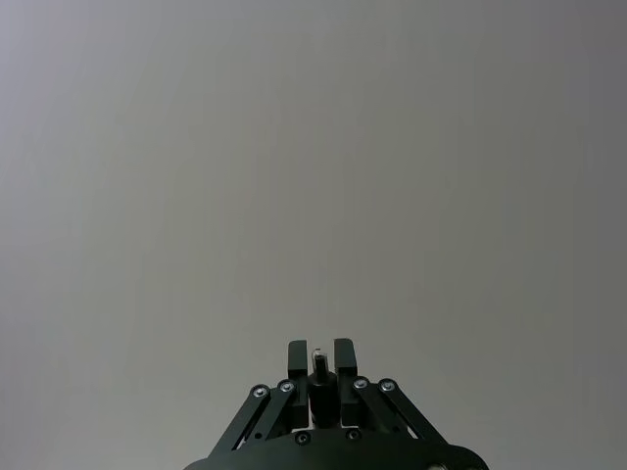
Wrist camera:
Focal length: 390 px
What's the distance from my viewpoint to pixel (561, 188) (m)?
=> roughly 0.217 meters
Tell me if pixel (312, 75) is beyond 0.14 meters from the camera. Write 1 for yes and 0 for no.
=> 1
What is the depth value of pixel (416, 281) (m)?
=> roughly 0.256 meters
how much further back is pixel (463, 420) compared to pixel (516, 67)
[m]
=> roughly 0.074 meters
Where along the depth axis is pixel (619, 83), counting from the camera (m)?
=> roughly 0.186 meters
